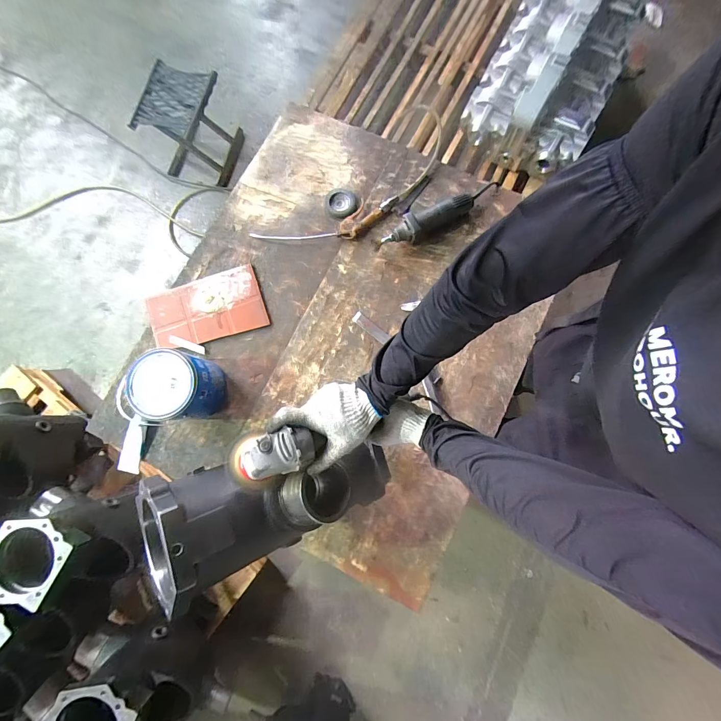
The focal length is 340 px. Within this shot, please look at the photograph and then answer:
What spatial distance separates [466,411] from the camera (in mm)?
838

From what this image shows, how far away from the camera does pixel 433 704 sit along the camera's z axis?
116.4cm

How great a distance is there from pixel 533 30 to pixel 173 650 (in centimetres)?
232.0

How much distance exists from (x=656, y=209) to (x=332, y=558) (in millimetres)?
843

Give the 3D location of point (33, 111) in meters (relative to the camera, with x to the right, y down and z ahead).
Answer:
(-1.741, -1.327, 1.794)

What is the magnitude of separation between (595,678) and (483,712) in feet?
1.309

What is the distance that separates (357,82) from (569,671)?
2.388 m

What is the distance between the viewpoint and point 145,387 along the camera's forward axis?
71.0 centimetres

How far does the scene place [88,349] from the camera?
1413 millimetres

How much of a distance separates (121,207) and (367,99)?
121.4 centimetres

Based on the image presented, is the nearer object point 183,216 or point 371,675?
point 371,675

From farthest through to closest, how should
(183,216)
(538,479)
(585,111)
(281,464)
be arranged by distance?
1. (183,216)
2. (585,111)
3. (281,464)
4. (538,479)

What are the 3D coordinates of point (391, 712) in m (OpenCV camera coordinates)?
(0.106, 1.207, 1.154)

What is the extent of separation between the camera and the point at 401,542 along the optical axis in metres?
0.799

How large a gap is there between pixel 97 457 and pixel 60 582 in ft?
1.829

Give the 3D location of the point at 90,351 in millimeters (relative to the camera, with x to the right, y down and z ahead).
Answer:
(-1133, -40, 1409)

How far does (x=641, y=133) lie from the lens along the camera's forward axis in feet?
0.744

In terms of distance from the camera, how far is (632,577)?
25.4cm

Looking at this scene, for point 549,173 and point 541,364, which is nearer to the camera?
point 541,364

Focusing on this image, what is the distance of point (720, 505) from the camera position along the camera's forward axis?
223mm

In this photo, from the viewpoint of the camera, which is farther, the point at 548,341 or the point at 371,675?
the point at 371,675

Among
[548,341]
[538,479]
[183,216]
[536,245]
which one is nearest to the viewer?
[536,245]

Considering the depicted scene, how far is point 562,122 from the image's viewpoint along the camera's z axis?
113.8cm
